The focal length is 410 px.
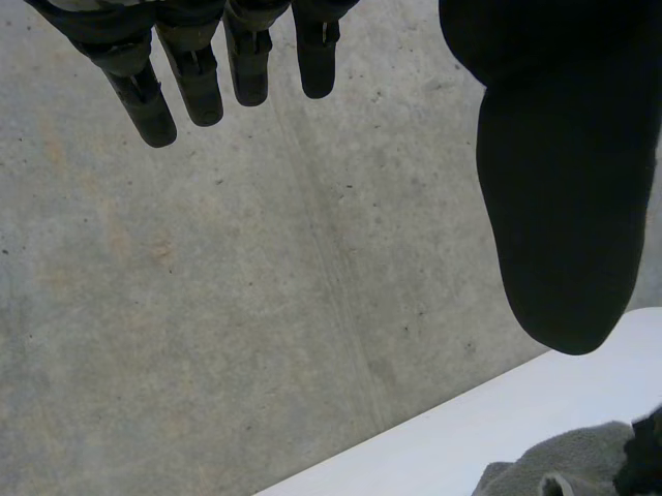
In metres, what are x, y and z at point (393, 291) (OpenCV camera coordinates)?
(0.109, 0.072, 0.722)

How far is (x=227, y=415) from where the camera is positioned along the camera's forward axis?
0.631 metres

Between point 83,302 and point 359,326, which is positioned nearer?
point 83,302

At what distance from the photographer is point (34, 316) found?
0.564 m

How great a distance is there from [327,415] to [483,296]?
0.366 metres

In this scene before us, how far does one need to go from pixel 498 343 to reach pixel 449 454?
0.269 m

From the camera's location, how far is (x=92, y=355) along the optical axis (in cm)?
58.3

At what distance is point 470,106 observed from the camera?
78.9 cm

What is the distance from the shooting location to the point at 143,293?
60.6 centimetres

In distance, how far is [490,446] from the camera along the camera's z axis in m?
0.576

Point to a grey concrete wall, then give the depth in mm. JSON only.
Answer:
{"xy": [259, 311], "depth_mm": 654}

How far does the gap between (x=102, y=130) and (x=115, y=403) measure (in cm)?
40.4

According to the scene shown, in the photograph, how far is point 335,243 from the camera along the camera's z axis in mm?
696

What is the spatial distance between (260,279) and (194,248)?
0.112 m

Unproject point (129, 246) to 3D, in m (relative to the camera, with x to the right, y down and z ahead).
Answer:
(-0.302, -0.008, 0.604)

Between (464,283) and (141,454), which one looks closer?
(141,454)

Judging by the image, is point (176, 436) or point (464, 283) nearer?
point (176, 436)

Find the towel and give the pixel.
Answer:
(563, 465)

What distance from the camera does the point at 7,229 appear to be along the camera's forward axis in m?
0.560
